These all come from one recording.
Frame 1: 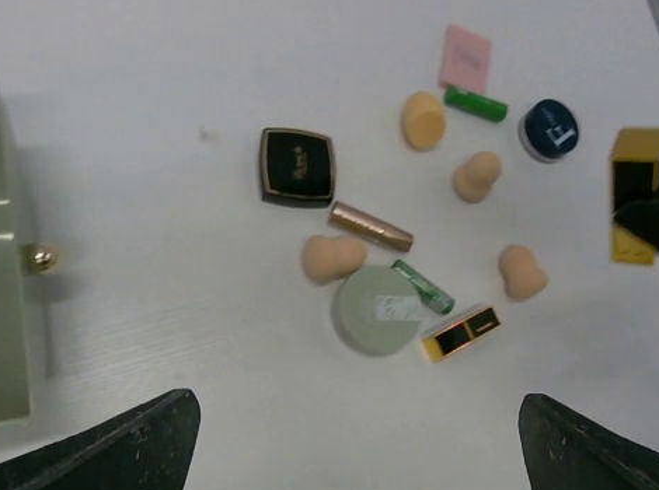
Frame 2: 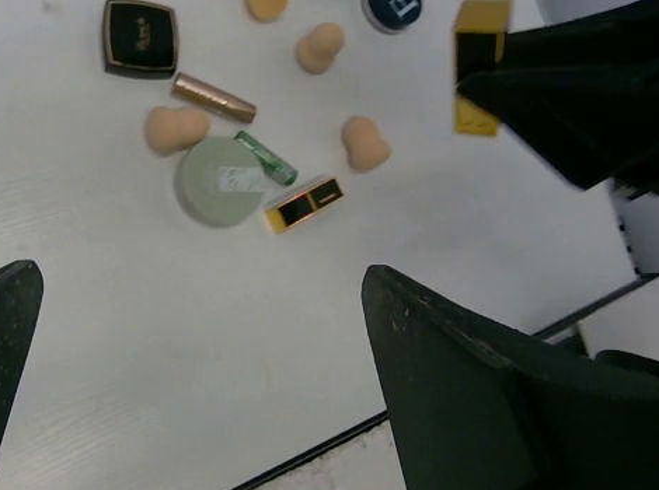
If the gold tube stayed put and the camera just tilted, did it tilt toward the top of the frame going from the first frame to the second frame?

no

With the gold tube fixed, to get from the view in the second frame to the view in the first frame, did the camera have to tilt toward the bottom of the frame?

no

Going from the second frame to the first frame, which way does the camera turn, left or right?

left

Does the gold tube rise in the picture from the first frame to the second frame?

yes

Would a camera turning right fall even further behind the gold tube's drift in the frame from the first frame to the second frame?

yes

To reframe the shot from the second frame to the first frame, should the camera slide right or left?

left

